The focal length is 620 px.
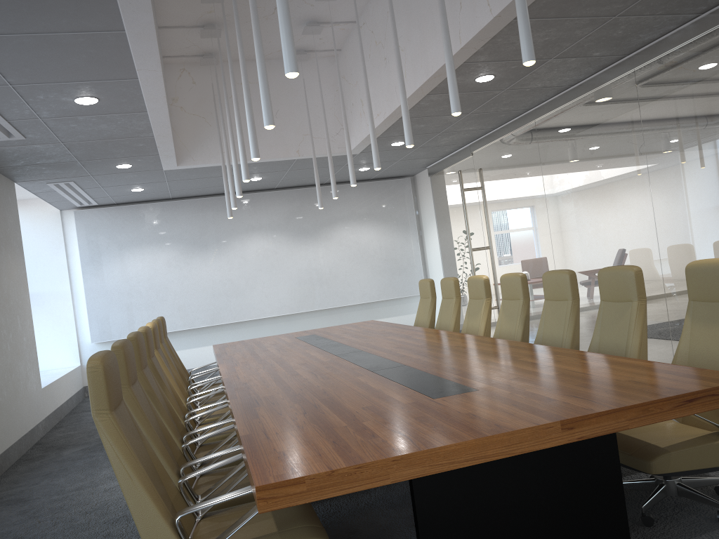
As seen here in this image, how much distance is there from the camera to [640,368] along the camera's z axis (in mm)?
3350

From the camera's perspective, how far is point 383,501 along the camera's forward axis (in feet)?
14.3

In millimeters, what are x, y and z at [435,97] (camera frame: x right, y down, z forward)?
(881, -1993, 7198)

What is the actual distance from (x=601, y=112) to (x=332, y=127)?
4.07 metres

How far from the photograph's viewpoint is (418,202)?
13263 mm

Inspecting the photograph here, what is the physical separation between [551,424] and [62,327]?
1089 centimetres

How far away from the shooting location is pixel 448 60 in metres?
4.39

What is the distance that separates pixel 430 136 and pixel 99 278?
21.7ft

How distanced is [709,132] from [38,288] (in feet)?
35.5

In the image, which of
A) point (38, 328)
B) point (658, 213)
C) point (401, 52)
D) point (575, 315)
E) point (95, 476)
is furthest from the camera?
point (38, 328)

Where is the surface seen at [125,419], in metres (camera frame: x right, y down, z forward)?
(-1.11, 0.71, 2.94)

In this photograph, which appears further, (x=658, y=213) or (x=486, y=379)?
(x=658, y=213)

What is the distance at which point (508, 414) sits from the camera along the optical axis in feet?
9.12

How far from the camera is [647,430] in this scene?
146 inches

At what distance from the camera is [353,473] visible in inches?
92.3

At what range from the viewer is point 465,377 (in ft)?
12.3

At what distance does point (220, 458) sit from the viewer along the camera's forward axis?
435 cm

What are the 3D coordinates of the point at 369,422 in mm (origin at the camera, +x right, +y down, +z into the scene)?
(49, 732, 2970)

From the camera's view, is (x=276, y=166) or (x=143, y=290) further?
(x=143, y=290)

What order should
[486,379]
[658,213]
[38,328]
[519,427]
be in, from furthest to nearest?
[38,328] → [658,213] → [486,379] → [519,427]

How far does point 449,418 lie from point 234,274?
31.9 ft

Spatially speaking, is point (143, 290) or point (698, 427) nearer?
point (698, 427)

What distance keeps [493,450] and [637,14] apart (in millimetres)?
4525
